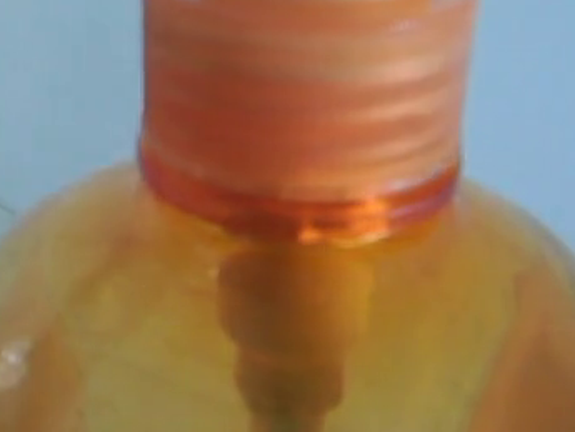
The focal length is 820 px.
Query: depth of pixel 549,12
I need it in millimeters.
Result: 370 mm
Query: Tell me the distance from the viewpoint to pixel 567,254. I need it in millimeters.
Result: 422 mm
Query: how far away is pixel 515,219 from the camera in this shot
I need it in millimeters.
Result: 415 mm
